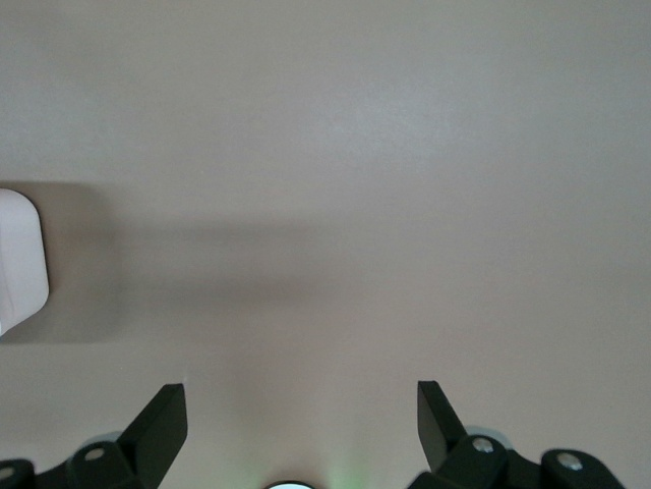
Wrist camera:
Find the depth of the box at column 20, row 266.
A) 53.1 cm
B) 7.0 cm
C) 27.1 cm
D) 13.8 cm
A
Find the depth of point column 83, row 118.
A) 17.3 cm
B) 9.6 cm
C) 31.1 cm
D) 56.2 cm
D
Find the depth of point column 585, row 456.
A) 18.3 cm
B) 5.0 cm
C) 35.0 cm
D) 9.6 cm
D
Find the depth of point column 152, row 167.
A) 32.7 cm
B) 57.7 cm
B
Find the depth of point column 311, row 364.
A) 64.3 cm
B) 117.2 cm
A
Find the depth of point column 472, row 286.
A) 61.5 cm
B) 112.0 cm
A
